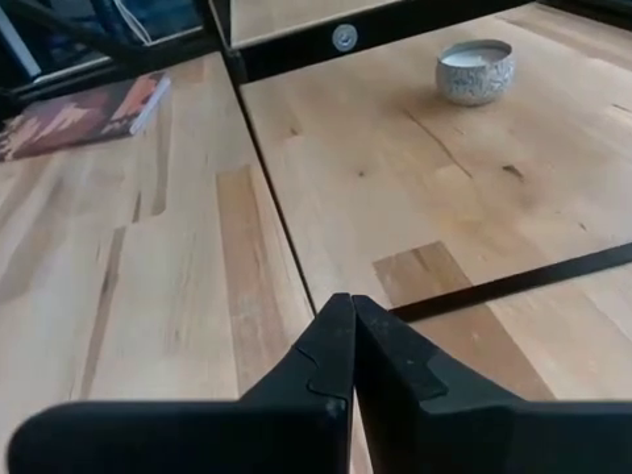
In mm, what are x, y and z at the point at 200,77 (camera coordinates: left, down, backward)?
(156, -217, -575)

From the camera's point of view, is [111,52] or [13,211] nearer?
[13,211]

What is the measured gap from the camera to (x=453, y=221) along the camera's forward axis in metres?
0.26

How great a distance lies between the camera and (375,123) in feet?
1.23

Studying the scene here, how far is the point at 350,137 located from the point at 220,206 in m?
0.12

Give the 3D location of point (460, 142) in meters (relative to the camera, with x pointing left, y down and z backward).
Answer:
(-0.109, -0.072, -0.324)

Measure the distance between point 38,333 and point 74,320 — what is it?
2.4 centimetres

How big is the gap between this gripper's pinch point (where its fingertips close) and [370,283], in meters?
0.13

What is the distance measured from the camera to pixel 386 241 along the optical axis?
0.865 ft

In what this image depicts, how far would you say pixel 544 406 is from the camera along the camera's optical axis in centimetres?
3.5

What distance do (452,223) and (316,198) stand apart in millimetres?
99

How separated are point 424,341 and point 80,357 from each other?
238 mm

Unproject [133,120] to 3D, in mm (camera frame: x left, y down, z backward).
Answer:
(213, -136, -494)

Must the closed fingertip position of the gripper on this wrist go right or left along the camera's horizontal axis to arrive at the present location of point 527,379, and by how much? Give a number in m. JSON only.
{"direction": "right", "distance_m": 0.081}

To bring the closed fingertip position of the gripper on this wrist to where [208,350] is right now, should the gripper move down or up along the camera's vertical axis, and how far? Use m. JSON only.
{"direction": "down", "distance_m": 0.043}

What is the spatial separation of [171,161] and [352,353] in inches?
14.83

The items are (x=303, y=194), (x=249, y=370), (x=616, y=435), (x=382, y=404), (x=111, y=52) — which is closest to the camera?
(x=616, y=435)

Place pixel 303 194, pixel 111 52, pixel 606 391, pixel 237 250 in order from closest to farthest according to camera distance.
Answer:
pixel 606 391 < pixel 237 250 < pixel 303 194 < pixel 111 52

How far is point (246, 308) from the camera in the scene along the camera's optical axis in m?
0.25

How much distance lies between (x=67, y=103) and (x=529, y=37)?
0.59 m

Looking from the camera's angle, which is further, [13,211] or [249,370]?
[13,211]

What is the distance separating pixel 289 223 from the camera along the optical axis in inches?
11.73

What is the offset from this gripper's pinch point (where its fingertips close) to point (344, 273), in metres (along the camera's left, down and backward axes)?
(-0.007, 0.002, -0.143)

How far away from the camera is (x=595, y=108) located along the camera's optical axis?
31.8 centimetres

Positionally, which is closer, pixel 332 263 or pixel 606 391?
pixel 606 391

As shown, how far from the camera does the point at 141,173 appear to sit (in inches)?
15.87

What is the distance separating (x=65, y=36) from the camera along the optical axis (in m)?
0.58
